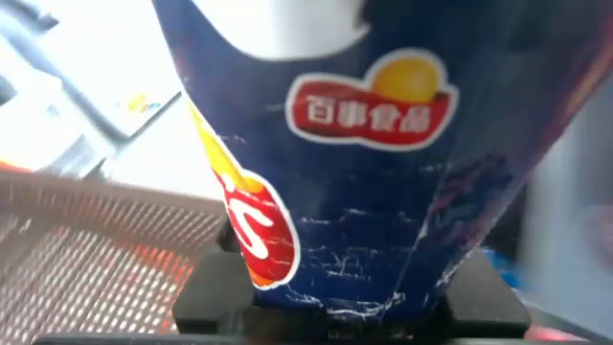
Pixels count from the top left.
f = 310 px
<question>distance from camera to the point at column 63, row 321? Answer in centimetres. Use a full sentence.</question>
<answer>The z-distance from the camera to the point at column 63, row 321 is 31.9 centimetres.</answer>
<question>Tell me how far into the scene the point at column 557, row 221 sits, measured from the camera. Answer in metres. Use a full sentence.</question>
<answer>From the lens, the point at column 557, row 221 is about 0.190 metres away.</answer>
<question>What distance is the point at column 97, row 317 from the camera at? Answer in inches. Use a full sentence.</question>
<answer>Relative to the camera, the point at column 97, row 317 sits at a depth of 12.5 inches.</answer>
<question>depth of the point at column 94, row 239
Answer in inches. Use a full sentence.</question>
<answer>From where the picture was taken, the point at column 94, row 239 is about 14.6 inches away.</answer>
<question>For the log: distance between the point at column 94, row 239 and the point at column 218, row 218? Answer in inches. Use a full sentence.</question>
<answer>The vector from the point at column 94, row 239 to the point at column 218, row 218 has a length of 7.5 inches.</answer>
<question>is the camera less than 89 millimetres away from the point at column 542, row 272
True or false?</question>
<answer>false</answer>
